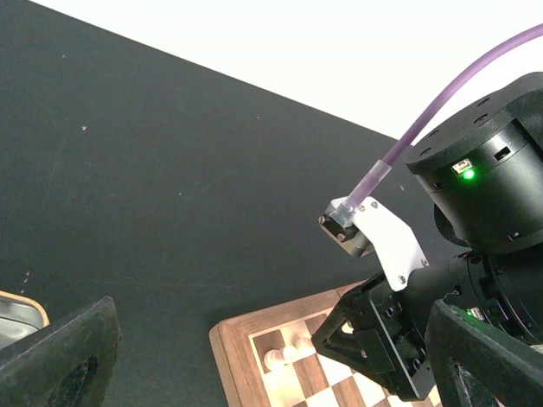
<question>Along the viewing direction, how far away is the board seen at (232, 342)? In centimeters, please. Answer in a sentence.</question>
<answer>The depth is 28.1 cm.</answer>
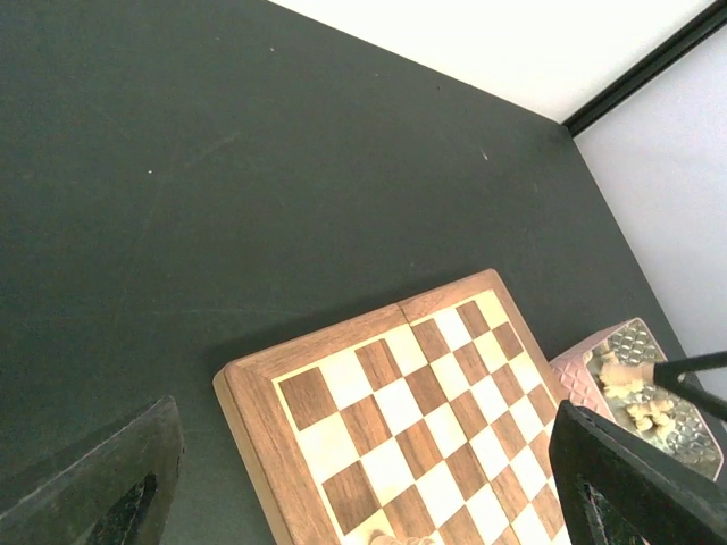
<question>Along the viewing direction, how far away is the wall seen at (511, 39)? In centimeters, please. Answer in a sentence.</question>
<answer>The depth is 63.8 cm.</answer>
